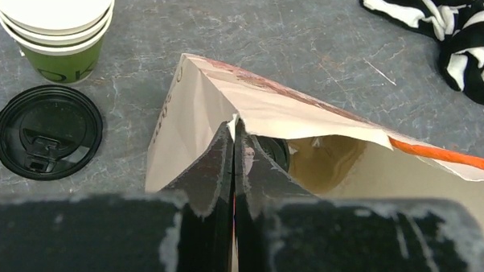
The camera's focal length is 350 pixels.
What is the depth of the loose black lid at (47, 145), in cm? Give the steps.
Actual size ~ 9.5 cm
Edge pixels: (47, 84), (47, 180)
Size in the image = 180 - 84 = 96 px
Depth = focal length * actual size / size in the image = 350 * 9.5 / 96 = 34.6 cm
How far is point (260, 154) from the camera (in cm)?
10.5
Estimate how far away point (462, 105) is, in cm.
60.0
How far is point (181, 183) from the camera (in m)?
0.084
